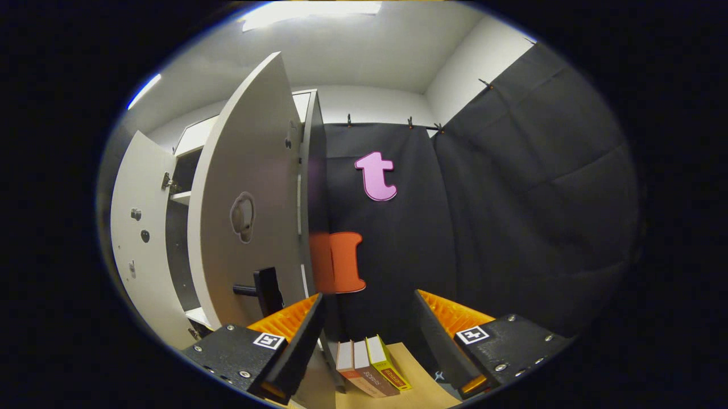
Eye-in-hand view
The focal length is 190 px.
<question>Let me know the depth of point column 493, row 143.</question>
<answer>56.1 cm</answer>
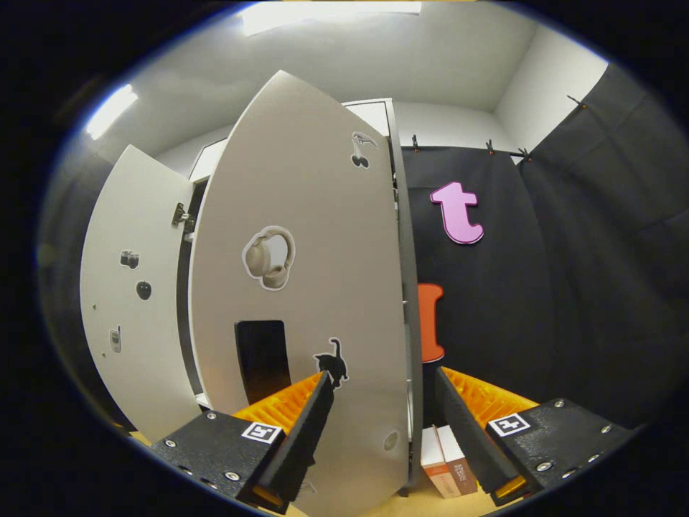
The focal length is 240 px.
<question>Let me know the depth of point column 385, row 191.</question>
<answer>31.9 cm</answer>
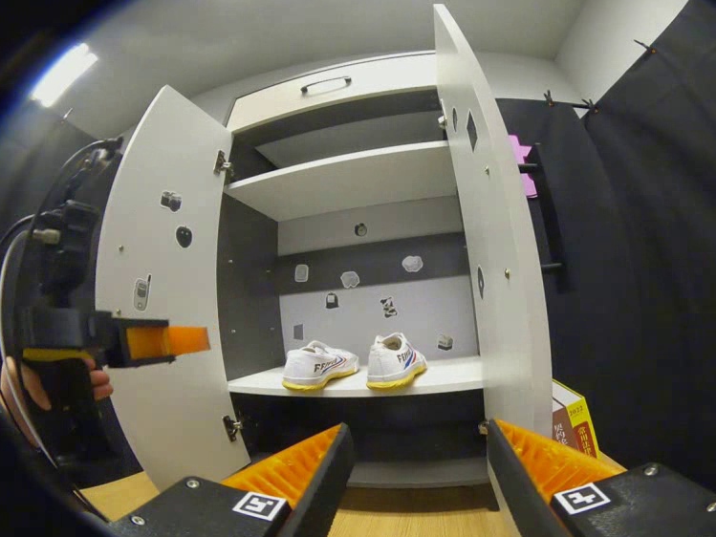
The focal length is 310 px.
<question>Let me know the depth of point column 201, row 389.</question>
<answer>45.1 cm</answer>
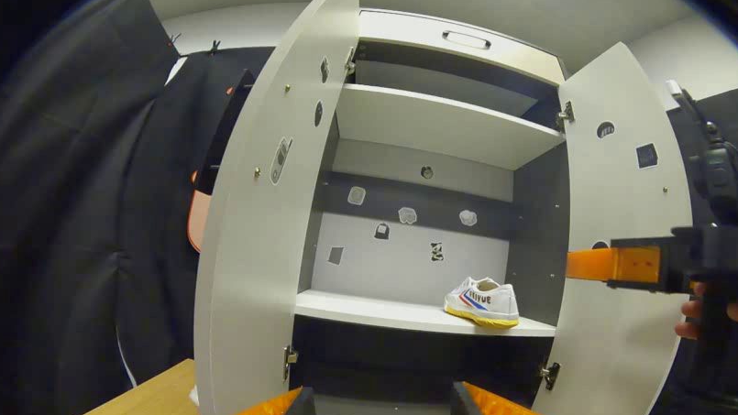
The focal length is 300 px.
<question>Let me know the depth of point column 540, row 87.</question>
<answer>59.5 cm</answer>
